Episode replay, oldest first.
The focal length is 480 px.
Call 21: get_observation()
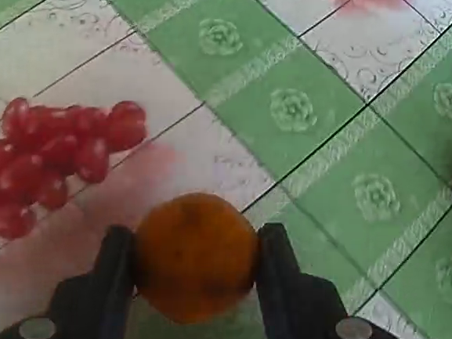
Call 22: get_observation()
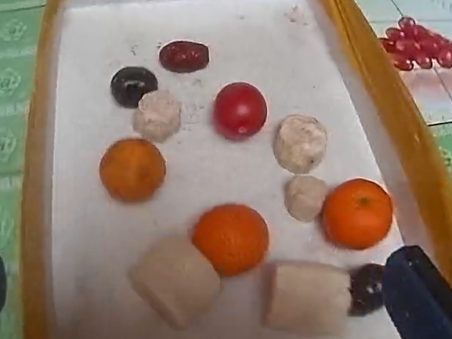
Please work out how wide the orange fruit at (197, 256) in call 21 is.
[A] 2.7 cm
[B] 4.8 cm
A
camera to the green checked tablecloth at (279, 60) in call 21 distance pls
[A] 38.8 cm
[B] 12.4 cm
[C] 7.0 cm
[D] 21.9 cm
D
